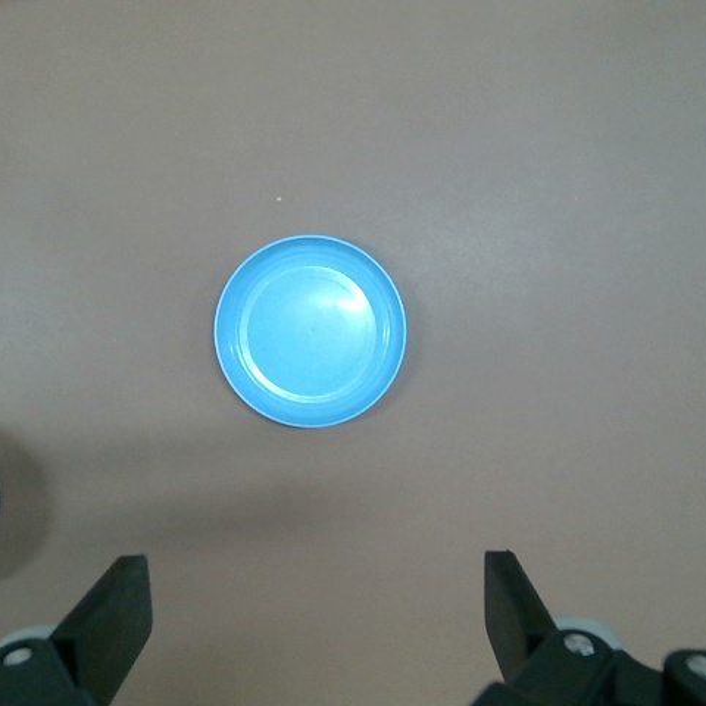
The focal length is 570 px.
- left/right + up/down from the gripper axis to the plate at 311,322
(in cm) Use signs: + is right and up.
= [-3.1, 4.3]
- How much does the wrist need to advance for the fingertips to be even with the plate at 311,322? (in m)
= 0.439
